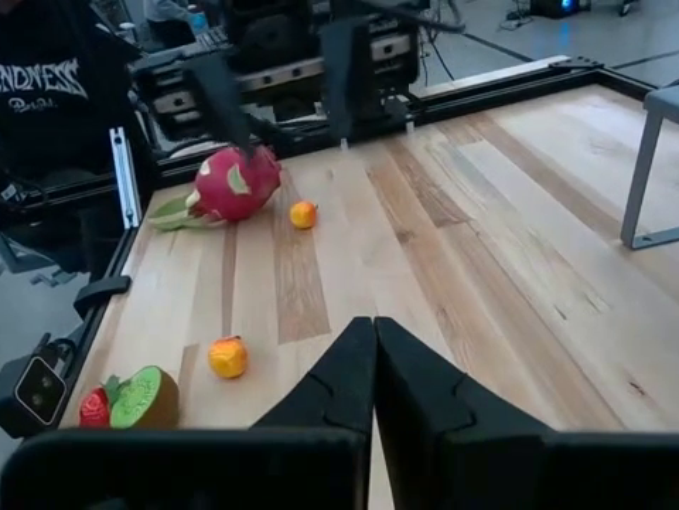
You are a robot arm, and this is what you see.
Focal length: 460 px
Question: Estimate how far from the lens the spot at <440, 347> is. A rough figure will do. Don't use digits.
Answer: Three hundred fifty-nine millimetres.

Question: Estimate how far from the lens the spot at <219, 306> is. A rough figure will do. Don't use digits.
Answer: Four hundred fifty-three millimetres.

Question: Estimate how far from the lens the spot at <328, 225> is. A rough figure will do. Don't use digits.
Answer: Five hundred forty-three millimetres.

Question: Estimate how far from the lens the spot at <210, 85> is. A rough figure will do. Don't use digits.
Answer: Two hundred seventy-four millimetres.

